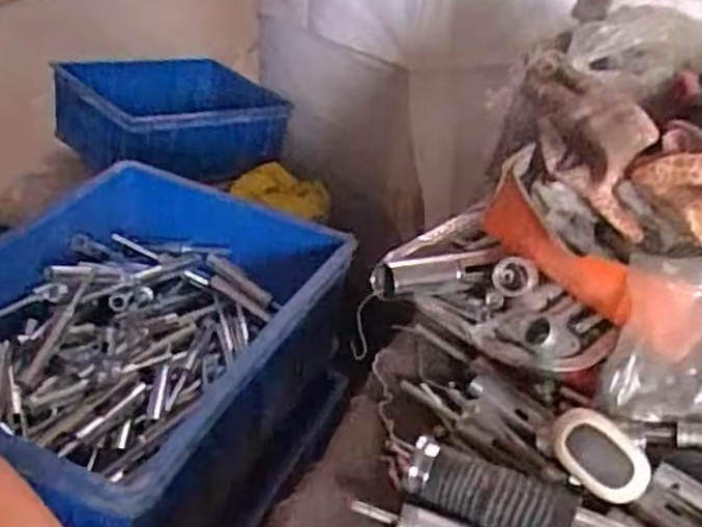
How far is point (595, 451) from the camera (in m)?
0.485
